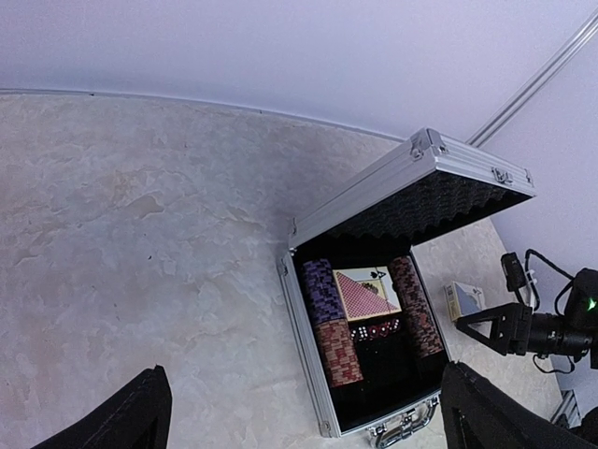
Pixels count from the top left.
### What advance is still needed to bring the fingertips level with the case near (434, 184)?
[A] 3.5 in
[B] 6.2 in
B

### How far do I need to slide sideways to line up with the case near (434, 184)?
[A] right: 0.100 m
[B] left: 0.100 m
A

